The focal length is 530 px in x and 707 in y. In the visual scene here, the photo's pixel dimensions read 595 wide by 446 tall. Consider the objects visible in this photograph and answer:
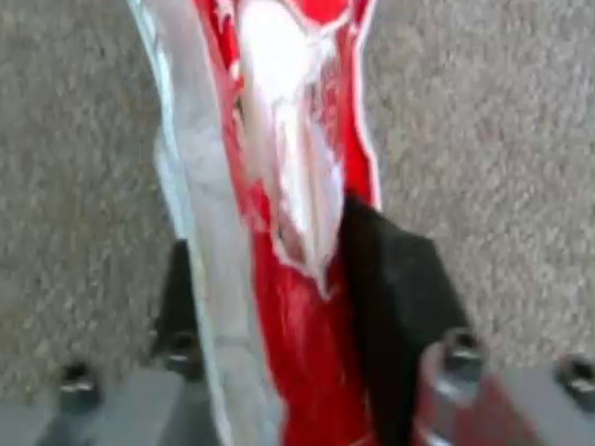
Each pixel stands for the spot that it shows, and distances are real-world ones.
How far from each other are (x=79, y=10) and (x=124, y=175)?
3.5 centimetres

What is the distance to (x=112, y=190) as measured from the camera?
13.0 centimetres

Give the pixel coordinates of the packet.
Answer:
(289, 120)

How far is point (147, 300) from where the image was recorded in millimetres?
129

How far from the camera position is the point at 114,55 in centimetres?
13.5

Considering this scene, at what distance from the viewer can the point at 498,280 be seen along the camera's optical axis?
0.16 meters

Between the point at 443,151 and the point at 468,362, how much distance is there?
0.08 metres

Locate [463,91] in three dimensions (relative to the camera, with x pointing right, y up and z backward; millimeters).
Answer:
(49, 30, -165)

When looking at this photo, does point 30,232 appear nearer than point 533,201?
Yes

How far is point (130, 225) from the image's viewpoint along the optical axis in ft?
0.43

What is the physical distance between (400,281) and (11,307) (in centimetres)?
8.9

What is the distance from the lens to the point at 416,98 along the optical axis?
0.16 meters

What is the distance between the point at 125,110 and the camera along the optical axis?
134 millimetres

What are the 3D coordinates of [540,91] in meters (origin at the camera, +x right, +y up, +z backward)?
(0.075, 0.031, -0.173)

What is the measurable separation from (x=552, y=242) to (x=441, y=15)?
6.1 cm

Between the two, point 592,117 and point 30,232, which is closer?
point 30,232

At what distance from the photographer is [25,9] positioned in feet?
0.42
